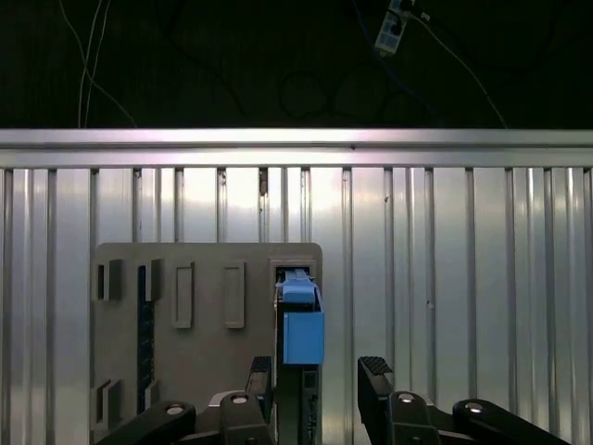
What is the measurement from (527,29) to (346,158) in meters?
1.285

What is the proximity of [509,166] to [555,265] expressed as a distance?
0.106m

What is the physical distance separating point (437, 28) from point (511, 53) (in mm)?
265

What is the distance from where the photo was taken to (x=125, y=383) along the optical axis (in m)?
0.329

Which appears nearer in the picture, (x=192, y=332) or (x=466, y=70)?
(x=192, y=332)

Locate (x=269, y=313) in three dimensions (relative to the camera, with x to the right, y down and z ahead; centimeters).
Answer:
(-2.3, 7.8, 33.3)

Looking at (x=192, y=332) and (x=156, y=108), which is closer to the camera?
(x=192, y=332)

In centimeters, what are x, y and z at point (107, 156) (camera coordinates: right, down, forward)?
(-17.6, -6.8, 34.4)

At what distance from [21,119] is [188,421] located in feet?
4.703

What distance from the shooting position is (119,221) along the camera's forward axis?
1.125ft

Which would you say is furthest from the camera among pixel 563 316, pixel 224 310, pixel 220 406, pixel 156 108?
pixel 156 108

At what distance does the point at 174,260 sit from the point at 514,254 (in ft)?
1.057

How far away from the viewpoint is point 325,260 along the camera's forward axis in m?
0.347

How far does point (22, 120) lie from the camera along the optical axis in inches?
46.47

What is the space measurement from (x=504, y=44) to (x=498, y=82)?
5.26 inches

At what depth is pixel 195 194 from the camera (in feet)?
1.135

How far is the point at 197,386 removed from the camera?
33.1 cm

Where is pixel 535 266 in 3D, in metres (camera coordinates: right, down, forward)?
(0.233, 0.037, 0.353)

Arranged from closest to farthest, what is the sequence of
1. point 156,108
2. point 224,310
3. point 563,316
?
point 224,310 < point 563,316 < point 156,108

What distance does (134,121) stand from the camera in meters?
1.184

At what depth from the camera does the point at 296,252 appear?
13.27 inches

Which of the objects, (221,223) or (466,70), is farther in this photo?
(466,70)

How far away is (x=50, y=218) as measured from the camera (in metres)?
0.344
